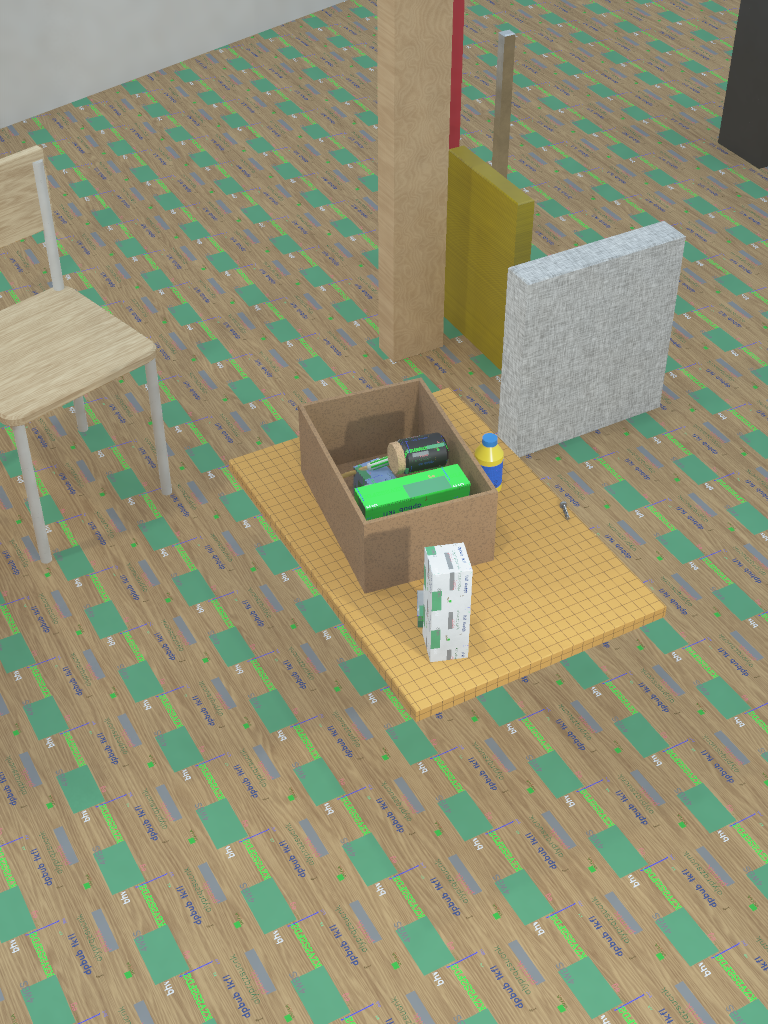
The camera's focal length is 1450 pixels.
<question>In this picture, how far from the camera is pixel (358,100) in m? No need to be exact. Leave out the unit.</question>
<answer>5.6</answer>
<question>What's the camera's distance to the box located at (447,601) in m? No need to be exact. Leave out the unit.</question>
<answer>2.5</answer>
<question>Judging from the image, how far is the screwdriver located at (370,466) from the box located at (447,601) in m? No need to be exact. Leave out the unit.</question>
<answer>0.5</answer>
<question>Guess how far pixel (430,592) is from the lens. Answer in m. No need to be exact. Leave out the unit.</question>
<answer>2.5</answer>
